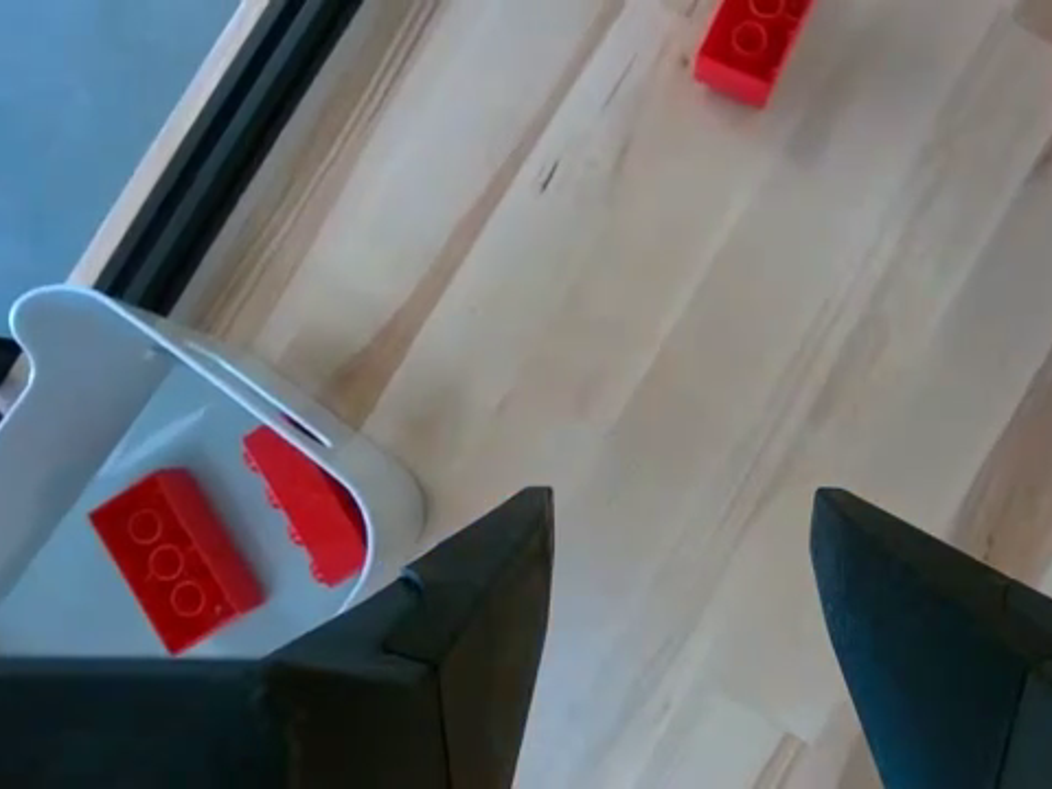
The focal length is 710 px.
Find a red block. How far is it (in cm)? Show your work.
Position in the image: (183, 568)
Opposite edges: (134, 487), (218, 626)
Size in pixels = √((218 - 134)² + (626 - 487)²) = 162 px
Real size ≈ 6.2 cm
Depth = focal length · real size / size in pixels = 710 · 6.2 / 162 = 27.2 cm
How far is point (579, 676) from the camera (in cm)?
28.8
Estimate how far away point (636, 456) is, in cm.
29.0
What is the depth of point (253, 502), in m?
0.290
